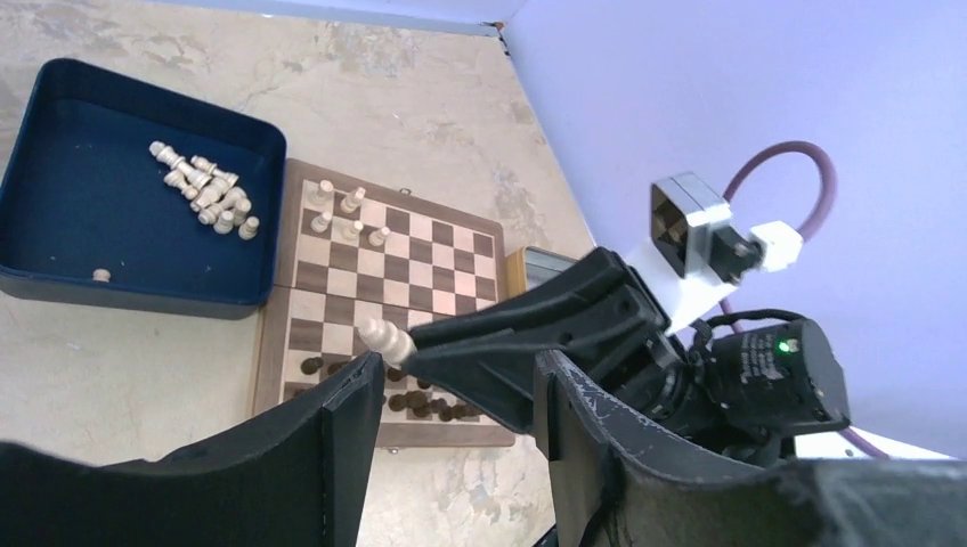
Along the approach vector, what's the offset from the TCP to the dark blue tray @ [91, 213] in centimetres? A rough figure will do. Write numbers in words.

twenty-three centimetres

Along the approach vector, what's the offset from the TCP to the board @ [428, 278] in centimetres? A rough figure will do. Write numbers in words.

thirty centimetres

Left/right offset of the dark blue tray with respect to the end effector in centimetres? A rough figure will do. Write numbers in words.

left by thirty-three centimetres

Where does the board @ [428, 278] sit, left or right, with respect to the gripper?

left

